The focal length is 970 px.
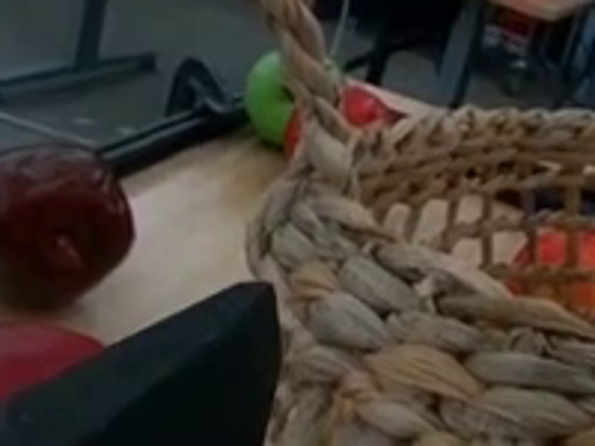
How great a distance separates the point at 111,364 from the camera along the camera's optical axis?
0.292 feet

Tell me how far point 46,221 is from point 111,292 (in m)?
0.074

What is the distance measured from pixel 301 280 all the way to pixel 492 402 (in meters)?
0.055

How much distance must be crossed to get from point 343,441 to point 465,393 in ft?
0.084

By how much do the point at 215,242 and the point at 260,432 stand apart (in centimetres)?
52.4

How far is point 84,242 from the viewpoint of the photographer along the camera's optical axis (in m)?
0.500

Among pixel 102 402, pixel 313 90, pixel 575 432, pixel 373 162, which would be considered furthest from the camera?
pixel 373 162

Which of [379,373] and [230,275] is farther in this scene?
[230,275]

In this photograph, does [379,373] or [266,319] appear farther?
[379,373]

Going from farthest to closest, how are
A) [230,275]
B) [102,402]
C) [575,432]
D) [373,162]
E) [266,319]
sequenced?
[230,275] → [373,162] → [575,432] → [266,319] → [102,402]

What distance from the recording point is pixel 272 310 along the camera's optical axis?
0.356 feet

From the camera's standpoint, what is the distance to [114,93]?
134.79 inches

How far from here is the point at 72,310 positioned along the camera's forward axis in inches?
20.80

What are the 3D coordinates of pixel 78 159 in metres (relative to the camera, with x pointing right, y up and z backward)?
(-0.104, 0.033, -0.517)

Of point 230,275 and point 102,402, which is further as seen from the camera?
point 230,275

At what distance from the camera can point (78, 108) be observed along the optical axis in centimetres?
323.2

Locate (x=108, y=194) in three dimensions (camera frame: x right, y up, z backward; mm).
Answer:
(-88, 15, -508)

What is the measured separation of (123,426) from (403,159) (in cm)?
22.4

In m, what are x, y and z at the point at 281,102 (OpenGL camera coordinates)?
(-0.010, 0.092, -0.758)

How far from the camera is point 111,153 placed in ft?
2.233

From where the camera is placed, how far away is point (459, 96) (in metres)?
2.727

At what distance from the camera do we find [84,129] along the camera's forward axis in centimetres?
308.5

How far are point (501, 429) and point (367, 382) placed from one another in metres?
0.028
